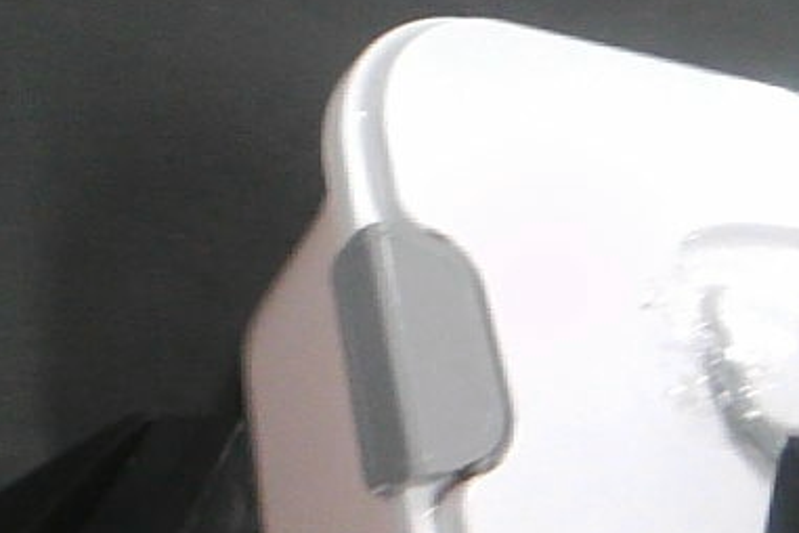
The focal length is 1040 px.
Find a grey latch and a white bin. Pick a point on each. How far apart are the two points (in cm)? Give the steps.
Grey latch: pixel (420, 345), depth ≈ 24.6 cm
White bin: pixel (718, 265), depth ≈ 31.5 cm
Difference in the image plane ≈ 8.7 cm
Depth difference = 31.5 - 24.6 = 6.9 cm
Distance = sqrt(difference in the image plane^2 + depth difference^2) = sqrt(8.7^2 + 6.9^2) = 11.1 cm
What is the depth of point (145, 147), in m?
0.412
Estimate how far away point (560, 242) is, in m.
0.290
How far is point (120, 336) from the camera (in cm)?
36.8
